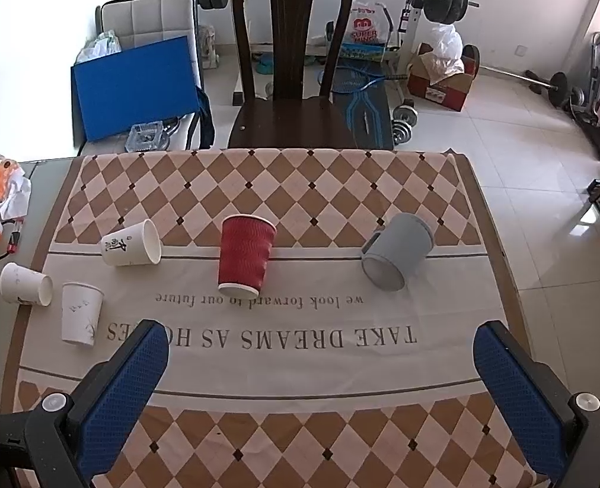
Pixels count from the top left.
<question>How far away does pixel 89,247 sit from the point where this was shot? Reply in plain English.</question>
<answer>From where the picture was taken, pixel 89,247 is about 60.1 cm away.</answer>
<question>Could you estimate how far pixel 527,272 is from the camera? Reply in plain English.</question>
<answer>The scene depth at pixel 527,272 is 141.5 cm.</answer>
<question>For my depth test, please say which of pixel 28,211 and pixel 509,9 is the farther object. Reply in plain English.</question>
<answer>Between pixel 28,211 and pixel 509,9, the greater distance from the camera belongs to pixel 509,9.</answer>
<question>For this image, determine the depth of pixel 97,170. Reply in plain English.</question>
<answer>The scene depth at pixel 97,170 is 70.3 cm.</answer>
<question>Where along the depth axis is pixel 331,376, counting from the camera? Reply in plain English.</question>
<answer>Seen from the camera, pixel 331,376 lies at a depth of 50.6 cm.</answer>
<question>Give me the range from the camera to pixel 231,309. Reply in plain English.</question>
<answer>The range from the camera to pixel 231,309 is 55.7 cm.</answer>
